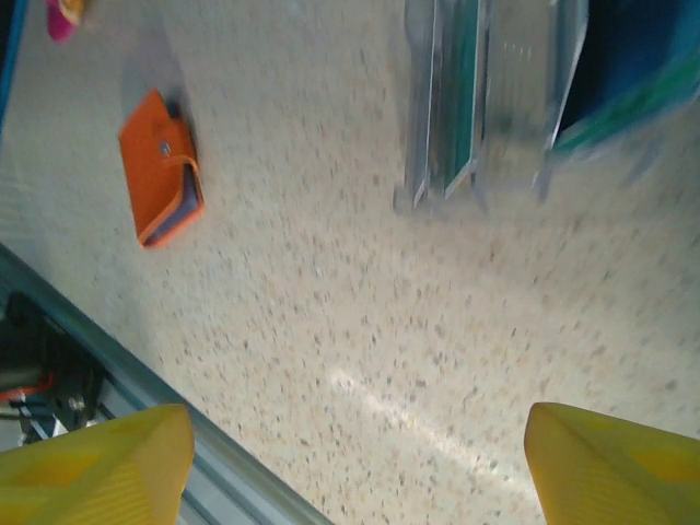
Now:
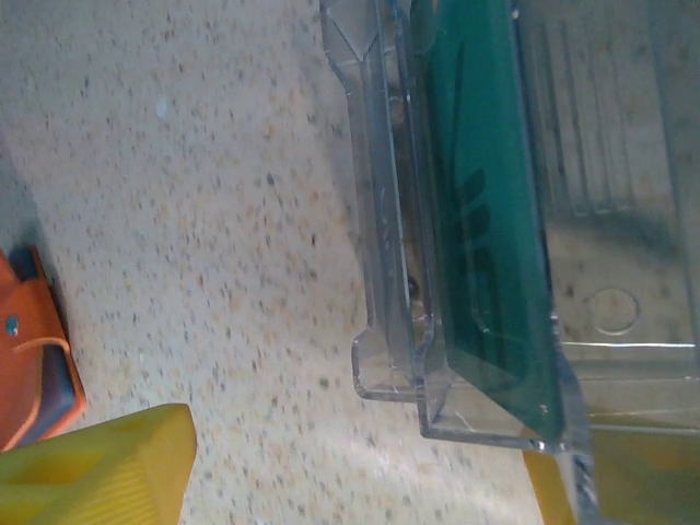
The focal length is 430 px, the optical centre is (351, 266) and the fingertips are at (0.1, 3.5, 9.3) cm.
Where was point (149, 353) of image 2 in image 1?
[257, 170]
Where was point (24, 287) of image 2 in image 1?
[173, 121]
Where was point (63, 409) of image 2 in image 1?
[190, 209]
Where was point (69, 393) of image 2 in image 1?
[194, 199]
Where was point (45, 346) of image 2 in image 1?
[184, 163]
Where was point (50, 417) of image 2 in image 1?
[181, 211]
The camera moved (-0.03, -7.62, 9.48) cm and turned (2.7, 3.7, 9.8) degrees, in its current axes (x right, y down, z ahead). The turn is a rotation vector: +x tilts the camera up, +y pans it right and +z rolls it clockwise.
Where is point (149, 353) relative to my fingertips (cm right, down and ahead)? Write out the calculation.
Match in image 1: (257, 170)
Lens distortion: small
Corrected for the turn = (257, 170) rotated by (-2.7, -3.7, -9.8) degrees = (215, 209)
Shift in y = 209 − 353 = -144 px
Pixels from centre = 209 − 266 = -57 px
Depth = (focal length × move down − pixels from centre × move ahead) ÷ shift = (430 × (-7.62) − (-57) × 9.48) ÷ (-144) = (-3276.6 − (-540.36)) ÷ (-144) = -2736.24 ÷ (-144) = 19.0 cm
Right of the camera = (x − centre x) × depth ÷ focal length = (149 − 351) × 19.0 ÷ 430 = -8.9 cm
Down from the camera = (y − centre y) × depth ÷ focal length = (353 − 266) × 19.0 ÷ 430 = 3.8 cm
Offset = (right, down, depth) − fingertips = (-8.9, 3.8, 19.0) − (0.1, 3.5, 9.3) = (-9.0, 0.3, 9.7) cm
Between the fingers? no
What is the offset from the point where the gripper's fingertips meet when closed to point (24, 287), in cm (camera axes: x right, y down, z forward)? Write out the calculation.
Match in image 1: (173, 121)
Lens distortion: small
Corrected for the turn = (173, 121) rotated by (-2.7, -3.7, -9.8) degrees = (121, 174)
Shift in y = 174 − 287 = -113 px
Pixels from centre = 174 − 266 = -92 px
Depth = (focal length × move down − pixels from centre × move ahead) ÷ shift = (430 × (-7.62) − (-92) × 9.48) ÷ (-113) = (-3276.6 − (-872.16)) ÷ (-113) = -2404.44 ÷ (-113) = 21.3 cm
Right of the camera ≈ -16.4 cm
Down from the camera ≈ 1.0 cm
Offset = (right, down, depth) − fingertips = (-16.4, 1.0, 21.3) − (0.1, 3.5, 9.3) = (-16.5, -2.5, 12.0) cm
Between the fingers? no
